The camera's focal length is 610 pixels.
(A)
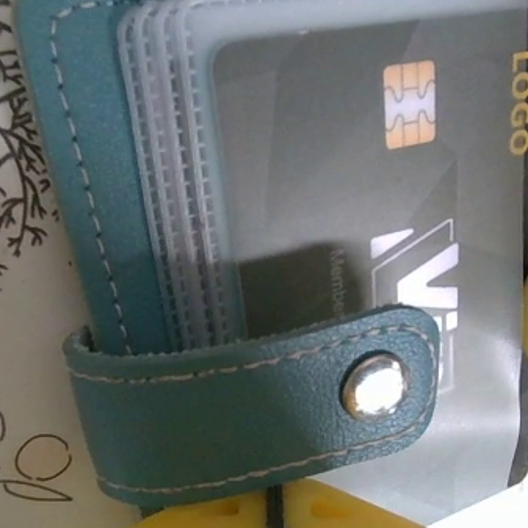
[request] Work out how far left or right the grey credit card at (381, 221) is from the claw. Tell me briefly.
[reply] It comes to 0.6 inches right.
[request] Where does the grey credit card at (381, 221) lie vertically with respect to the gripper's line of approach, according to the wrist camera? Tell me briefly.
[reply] A correction of 1.6 inches up.
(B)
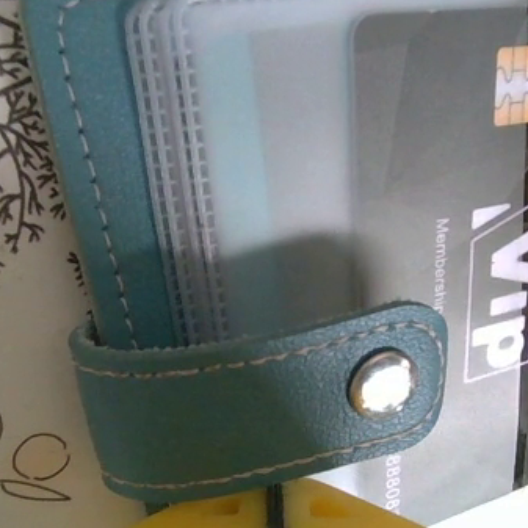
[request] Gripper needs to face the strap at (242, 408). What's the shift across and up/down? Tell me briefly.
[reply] Go 0.2 inches left and 1.0 inches up.
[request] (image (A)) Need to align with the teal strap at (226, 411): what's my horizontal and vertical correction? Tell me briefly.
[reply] 0.2 inches left and 1.0 inches up in the tool frame.
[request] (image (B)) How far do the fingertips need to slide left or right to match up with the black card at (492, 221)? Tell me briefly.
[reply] Roughly 1.4 inches right.
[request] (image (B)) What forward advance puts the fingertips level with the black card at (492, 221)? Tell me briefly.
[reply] It's 0.8 inches.
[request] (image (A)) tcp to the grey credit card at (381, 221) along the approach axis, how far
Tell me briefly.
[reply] 0.5 inches forward.
